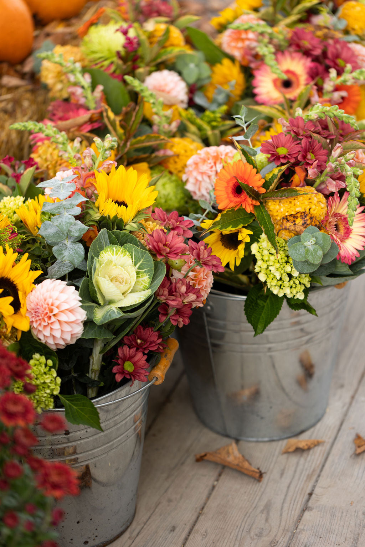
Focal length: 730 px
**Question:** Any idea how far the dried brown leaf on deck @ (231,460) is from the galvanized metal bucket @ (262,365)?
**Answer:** 7.7 inches.

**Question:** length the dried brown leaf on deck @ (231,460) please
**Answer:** 5.1 inches.

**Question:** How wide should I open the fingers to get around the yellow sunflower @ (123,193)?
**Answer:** 3.5 inches.

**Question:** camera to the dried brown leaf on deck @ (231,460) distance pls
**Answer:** 53.7 inches.

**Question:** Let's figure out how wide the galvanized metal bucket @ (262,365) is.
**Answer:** 11.4 inches.

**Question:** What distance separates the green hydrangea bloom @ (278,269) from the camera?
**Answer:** 44.0 inches.

